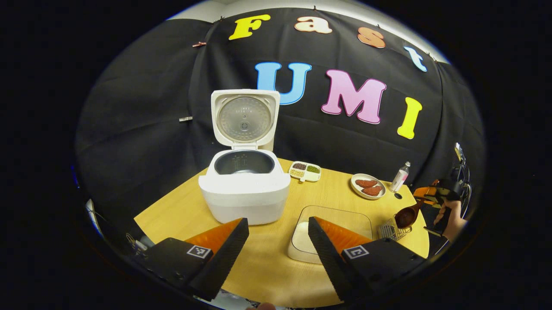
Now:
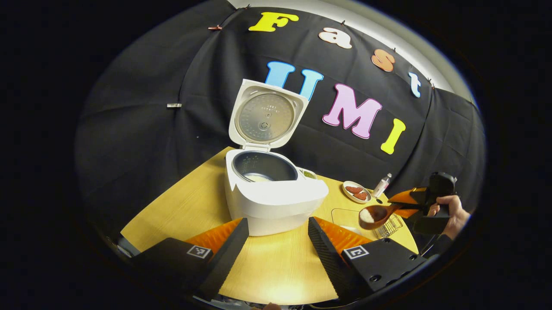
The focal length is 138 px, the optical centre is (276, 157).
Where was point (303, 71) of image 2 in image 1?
[290, 66]
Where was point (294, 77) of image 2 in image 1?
[282, 73]
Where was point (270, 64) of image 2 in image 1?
[257, 67]
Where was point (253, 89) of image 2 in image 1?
[223, 97]
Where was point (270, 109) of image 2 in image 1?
[244, 110]
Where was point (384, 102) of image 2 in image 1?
[388, 81]
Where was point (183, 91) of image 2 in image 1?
[190, 105]
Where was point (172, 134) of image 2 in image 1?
[189, 142]
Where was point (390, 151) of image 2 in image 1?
[410, 136]
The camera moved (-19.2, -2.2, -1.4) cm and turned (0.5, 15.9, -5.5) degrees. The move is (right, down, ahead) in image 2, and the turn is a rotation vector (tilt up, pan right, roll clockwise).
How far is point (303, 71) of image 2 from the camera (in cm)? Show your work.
In image 1: (290, 66)
Lens distortion: too large to triangulate
Depth by eye ~ 63.2 cm
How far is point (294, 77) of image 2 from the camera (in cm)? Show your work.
In image 1: (282, 73)
Lens distortion: too large to triangulate
Depth by eye ~ 65.4 cm
